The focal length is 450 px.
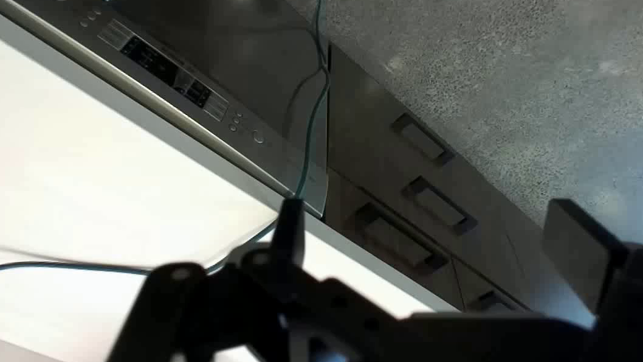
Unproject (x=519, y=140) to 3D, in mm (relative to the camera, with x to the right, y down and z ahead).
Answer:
(692, -142, 1531)

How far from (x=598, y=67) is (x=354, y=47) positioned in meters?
0.766

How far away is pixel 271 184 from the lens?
25.26 inches

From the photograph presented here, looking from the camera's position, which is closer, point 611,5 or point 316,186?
point 316,186

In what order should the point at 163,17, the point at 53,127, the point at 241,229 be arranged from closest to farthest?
the point at 53,127, the point at 241,229, the point at 163,17

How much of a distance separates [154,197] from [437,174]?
0.812 metres

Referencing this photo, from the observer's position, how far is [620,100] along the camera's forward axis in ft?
4.667

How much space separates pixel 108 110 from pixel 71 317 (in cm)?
47.5

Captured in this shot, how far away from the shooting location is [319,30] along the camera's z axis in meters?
1.234

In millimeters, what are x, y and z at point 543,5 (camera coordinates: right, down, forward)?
(632, -502, 1244)

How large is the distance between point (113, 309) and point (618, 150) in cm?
164.0

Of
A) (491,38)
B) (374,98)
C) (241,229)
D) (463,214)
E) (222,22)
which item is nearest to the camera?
(241,229)

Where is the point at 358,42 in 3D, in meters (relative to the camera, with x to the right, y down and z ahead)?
(0.112, -0.413, 1.325)

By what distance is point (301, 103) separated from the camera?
86.9cm

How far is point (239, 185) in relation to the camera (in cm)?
60.5

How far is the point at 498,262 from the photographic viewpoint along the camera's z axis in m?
1.140

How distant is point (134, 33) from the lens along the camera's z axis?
59.5 centimetres

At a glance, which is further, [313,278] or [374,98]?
[374,98]

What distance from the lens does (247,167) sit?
2.054ft

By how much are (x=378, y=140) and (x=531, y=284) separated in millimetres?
611

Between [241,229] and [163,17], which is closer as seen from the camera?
[241,229]

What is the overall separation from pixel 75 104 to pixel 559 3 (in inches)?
49.81

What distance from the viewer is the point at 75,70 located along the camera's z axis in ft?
1.705
